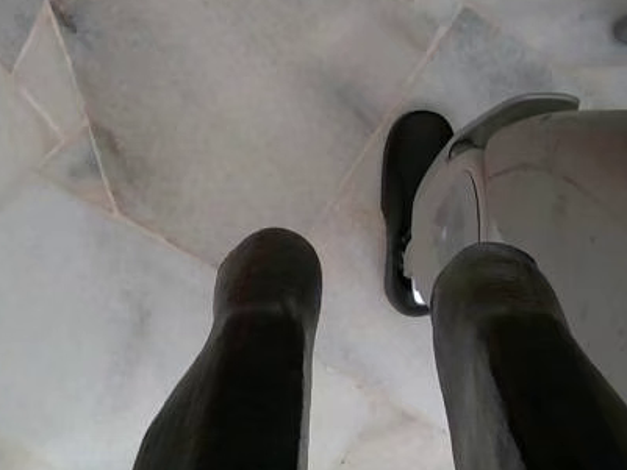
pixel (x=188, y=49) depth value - 23.7 inches
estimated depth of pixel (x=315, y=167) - 24.5 inches
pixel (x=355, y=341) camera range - 26.0 inches
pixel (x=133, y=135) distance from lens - 24.5 inches
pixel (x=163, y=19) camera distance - 23.5 inches
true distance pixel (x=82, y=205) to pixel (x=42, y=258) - 2.8 inches
